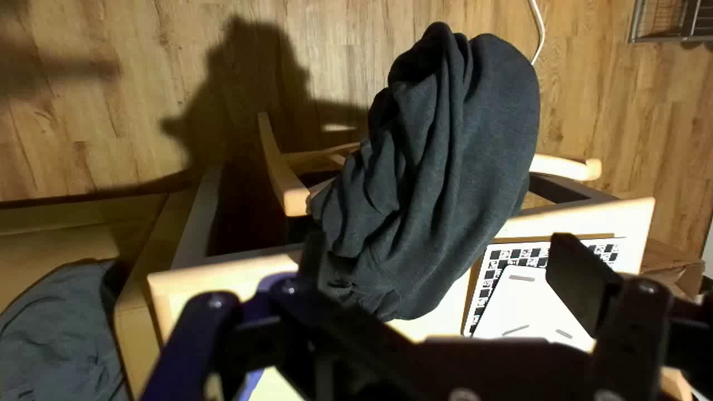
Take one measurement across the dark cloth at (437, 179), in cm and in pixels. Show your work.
Real span ~ 18.3 cm
Endpoints: (368, 138), (505, 220)
Apparent span = sqrt((505 - 368)**2 + (220 - 138)**2) = 160 px
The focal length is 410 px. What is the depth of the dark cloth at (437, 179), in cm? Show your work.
Distance from the camera = focal length * real span / apparent span = 410 * 18.3 / 160 = 46.9 cm
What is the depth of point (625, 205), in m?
0.792
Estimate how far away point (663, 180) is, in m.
1.880
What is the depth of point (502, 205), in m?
0.461
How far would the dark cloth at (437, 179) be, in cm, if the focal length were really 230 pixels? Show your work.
Distance from the camera = focal length * real span / apparent span = 230 * 18.3 / 160 = 26.3 cm
